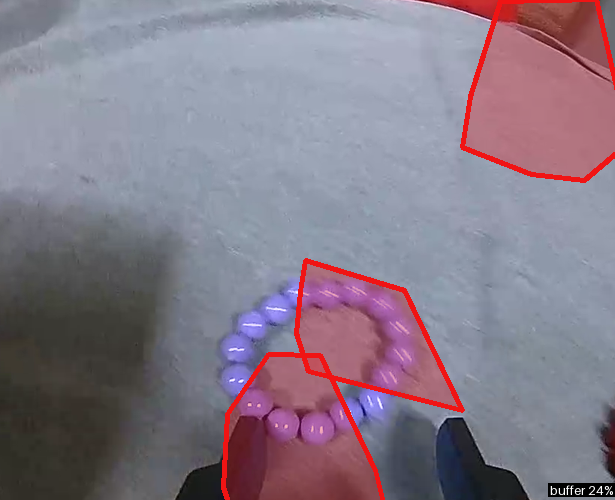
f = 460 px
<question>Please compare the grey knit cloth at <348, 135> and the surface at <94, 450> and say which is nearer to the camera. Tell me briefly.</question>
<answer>The surface at <94, 450>, by the look of it.</answer>
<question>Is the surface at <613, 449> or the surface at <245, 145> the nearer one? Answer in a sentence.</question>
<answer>Pretty sure it's the surface at <613, 449>.</answer>
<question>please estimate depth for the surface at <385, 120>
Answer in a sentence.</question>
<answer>I'd estimate 24.0 cm.</answer>
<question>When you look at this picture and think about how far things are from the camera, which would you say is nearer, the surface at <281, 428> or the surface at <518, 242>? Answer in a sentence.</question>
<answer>It looks like the surface at <281, 428> is nearer.</answer>
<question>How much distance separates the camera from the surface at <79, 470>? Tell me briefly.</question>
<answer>Looks like 10.4 cm.</answer>
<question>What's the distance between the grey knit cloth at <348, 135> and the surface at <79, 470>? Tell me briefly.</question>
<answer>Just about 18.5 cm.</answer>
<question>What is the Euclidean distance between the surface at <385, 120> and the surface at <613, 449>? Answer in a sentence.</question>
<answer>That's roughly 19.2 cm.</answer>
